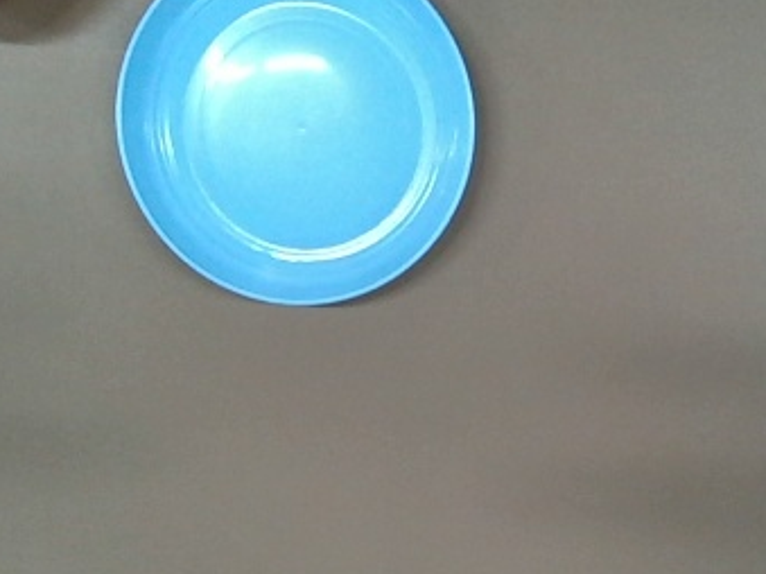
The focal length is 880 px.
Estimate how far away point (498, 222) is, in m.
0.514
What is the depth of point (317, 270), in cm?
51.0
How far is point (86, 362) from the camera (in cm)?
53.8
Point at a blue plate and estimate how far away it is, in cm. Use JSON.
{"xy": [297, 105], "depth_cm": 49.5}
